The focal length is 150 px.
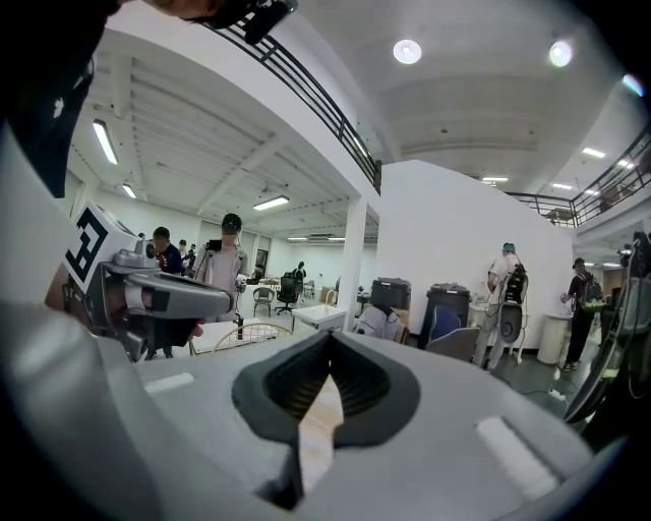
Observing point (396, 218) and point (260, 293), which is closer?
point (396, 218)

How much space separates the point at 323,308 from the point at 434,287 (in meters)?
1.571

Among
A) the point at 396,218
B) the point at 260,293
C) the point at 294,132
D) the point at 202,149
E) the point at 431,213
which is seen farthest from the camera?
the point at 260,293

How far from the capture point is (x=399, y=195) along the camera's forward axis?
2.798 meters

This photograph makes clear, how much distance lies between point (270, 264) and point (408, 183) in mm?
5009

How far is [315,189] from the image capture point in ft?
9.064

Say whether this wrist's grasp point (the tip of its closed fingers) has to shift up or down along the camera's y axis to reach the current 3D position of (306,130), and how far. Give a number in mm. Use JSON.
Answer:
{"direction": "up", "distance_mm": 1371}

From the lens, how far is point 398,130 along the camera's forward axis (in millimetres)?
4066

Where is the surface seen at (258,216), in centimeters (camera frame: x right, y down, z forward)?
(-231.5, -134.1, 466.3)

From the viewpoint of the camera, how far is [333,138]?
166.9cm

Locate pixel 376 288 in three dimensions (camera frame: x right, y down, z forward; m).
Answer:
(0.693, 0.460, 2.159)

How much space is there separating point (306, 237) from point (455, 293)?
184.58 inches

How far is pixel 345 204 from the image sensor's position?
3004 millimetres

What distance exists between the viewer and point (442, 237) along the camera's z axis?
2286mm

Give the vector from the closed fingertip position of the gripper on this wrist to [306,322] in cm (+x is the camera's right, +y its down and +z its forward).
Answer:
(-27.1, 73.8, 165.9)

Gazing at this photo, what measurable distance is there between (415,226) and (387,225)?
1.800ft

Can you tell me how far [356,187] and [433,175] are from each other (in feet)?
5.720

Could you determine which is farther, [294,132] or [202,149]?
[202,149]

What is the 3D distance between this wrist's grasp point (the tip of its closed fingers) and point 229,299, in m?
0.102

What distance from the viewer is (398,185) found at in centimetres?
282.6

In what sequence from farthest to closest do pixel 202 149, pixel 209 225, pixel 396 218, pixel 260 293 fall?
1. pixel 209 225
2. pixel 260 293
3. pixel 396 218
4. pixel 202 149

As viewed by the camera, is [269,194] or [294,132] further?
[269,194]

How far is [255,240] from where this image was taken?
5344 mm

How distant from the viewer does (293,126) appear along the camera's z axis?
1185 millimetres

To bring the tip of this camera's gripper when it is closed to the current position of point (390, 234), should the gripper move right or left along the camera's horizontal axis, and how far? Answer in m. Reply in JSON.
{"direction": "right", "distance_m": 1.180}

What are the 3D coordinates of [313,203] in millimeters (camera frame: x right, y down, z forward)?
(-361, -1244, 3390)

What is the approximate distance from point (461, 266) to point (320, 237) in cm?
418.7
